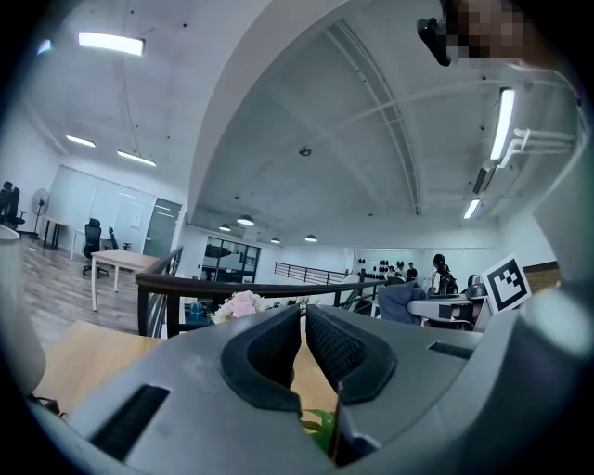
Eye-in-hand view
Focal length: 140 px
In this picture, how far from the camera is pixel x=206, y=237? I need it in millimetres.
I'd estimate 5757 millimetres.
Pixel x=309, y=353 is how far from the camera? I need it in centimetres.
Maybe 56.2 centimetres.
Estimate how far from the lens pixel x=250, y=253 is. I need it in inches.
254.6 inches or so.
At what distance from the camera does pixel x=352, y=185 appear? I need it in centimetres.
Roughly 351.2 centimetres.
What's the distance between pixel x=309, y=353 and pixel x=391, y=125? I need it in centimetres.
Approximately 281.0 centimetres.
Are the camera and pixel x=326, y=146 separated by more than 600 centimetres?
No
